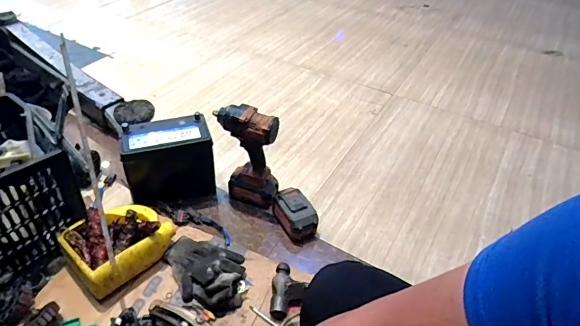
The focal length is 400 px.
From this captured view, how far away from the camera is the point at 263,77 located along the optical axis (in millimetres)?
1680

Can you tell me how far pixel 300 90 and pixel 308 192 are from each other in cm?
59.1

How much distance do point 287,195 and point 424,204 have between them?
0.404m

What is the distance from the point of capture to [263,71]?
1.707 meters

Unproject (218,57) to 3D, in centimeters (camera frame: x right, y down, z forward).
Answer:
(-33.6, -50.0, 183.8)

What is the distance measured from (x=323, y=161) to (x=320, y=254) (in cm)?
37.2

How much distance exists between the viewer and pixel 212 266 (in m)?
0.906

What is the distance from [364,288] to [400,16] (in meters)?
2.164

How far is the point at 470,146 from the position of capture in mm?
1437

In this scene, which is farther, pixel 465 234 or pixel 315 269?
pixel 465 234

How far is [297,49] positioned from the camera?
1.934 metres

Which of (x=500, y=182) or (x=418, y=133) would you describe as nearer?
(x=500, y=182)

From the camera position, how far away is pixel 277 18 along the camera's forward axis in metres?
2.224

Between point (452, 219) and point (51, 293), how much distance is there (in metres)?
1.012

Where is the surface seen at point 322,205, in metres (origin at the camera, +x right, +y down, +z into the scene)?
(0.087, 0.116, 1.126)

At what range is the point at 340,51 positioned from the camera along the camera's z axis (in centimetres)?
202.3

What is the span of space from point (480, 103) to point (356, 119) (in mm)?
558

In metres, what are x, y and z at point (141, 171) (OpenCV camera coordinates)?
(-0.380, 0.023, 0.986)

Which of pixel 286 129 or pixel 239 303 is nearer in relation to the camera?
pixel 239 303

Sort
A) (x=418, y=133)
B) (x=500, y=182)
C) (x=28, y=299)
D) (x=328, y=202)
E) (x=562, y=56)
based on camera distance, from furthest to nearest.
(x=562, y=56) → (x=418, y=133) → (x=500, y=182) → (x=328, y=202) → (x=28, y=299)

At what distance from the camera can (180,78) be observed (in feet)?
5.543

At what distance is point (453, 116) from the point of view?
5.185 ft

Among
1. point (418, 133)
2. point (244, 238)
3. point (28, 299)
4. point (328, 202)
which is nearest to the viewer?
point (28, 299)
